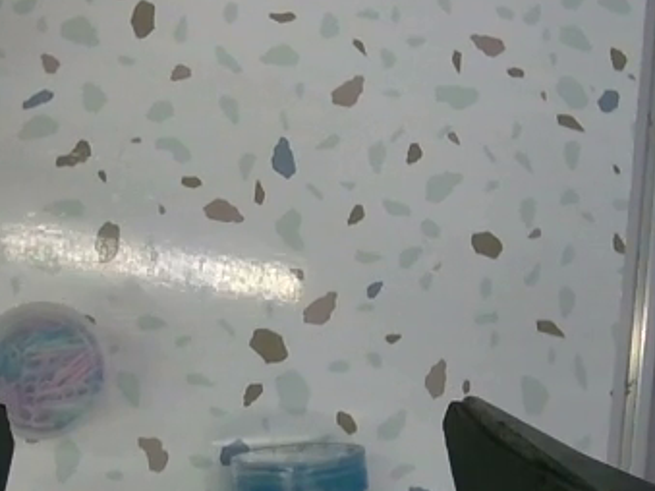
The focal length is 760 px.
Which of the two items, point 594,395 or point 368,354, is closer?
point 368,354

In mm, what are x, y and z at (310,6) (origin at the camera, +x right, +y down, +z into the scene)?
(-11, -129, 427)

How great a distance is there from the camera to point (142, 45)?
397mm

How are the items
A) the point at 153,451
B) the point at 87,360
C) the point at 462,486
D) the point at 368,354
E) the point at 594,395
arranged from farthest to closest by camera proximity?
the point at 594,395 > the point at 368,354 > the point at 153,451 > the point at 87,360 > the point at 462,486

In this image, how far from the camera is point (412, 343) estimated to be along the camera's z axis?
41.7cm

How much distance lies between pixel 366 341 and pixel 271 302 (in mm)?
55

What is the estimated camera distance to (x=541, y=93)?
462mm

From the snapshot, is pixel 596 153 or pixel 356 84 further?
pixel 596 153

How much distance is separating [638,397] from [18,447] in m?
0.348

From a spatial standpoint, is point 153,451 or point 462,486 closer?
point 462,486

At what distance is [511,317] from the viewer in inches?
17.17

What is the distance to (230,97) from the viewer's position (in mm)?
407

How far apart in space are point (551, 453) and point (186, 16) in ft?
1.144

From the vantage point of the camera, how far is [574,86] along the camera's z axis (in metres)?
0.469

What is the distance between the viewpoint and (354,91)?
1.403 ft

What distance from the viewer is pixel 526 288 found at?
1.448ft

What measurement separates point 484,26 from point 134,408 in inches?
11.39

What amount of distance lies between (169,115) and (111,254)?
79 millimetres

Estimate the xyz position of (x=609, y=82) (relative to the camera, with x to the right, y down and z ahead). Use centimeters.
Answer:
(16.3, -9.4, 47.6)

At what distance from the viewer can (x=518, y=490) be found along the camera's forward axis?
11.4 cm

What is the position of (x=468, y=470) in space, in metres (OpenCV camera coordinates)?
(0.025, 0.040, 0.137)

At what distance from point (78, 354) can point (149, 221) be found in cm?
8.2

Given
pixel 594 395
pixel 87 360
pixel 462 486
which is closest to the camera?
pixel 462 486
